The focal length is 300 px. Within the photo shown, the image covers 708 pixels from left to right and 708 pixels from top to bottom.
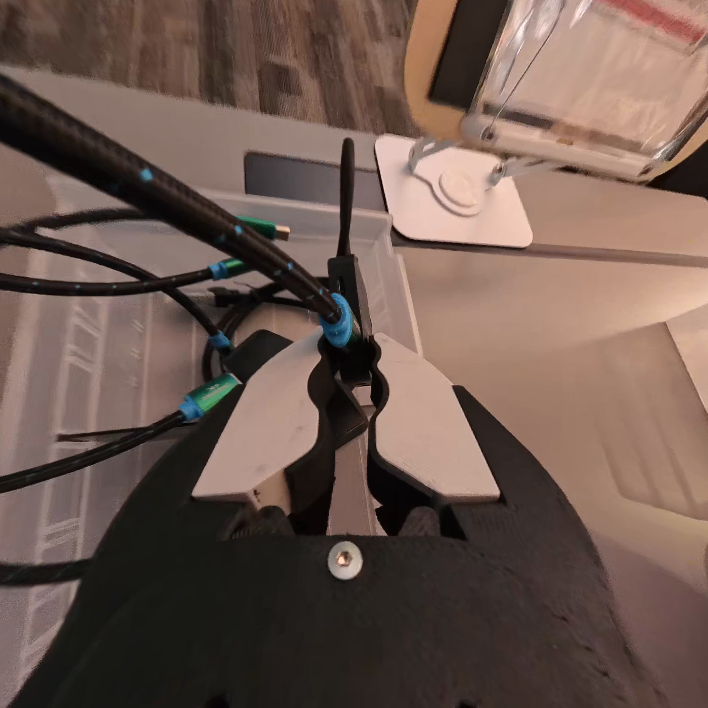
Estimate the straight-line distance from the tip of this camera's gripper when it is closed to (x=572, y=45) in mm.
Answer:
275

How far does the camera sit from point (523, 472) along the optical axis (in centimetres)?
6.8

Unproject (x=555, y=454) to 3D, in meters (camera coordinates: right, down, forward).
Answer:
(0.221, 0.110, 0.327)

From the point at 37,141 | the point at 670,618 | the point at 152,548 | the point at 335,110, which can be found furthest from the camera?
the point at 335,110

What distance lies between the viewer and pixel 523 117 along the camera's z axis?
9.52 inches

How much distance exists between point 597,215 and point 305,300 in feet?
2.095

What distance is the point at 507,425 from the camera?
0.322 meters

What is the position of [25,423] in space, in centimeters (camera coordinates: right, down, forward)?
(-15.0, 3.2, 13.5)

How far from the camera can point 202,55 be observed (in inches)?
53.18

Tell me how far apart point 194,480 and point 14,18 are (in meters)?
2.126

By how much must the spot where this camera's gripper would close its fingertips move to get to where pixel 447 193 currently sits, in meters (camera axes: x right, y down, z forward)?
(0.125, -0.204, 0.251)

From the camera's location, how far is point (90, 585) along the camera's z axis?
0.165 feet

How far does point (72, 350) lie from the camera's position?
0.169 m

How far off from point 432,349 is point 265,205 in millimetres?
214

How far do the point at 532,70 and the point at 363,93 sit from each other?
1.787 meters

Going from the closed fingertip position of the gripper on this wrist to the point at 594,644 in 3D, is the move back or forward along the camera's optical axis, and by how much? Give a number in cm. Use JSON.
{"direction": "back", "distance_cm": 10.0}

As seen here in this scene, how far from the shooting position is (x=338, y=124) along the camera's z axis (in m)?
1.445

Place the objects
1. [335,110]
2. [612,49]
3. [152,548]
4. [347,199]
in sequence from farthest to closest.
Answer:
[335,110] → [612,49] → [347,199] → [152,548]

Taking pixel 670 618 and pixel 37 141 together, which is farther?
pixel 670 618

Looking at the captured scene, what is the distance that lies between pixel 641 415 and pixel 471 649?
493mm

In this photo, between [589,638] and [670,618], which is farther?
[670,618]

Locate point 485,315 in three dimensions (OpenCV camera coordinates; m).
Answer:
(0.160, -0.047, 0.363)

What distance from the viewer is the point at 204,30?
4.599 ft

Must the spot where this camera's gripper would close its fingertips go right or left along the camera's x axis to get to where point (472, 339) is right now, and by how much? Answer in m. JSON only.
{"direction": "right", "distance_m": 0.139}

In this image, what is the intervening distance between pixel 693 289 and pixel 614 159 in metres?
0.421

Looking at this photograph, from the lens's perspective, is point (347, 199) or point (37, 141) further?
point (347, 199)

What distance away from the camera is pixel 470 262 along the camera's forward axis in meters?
0.384
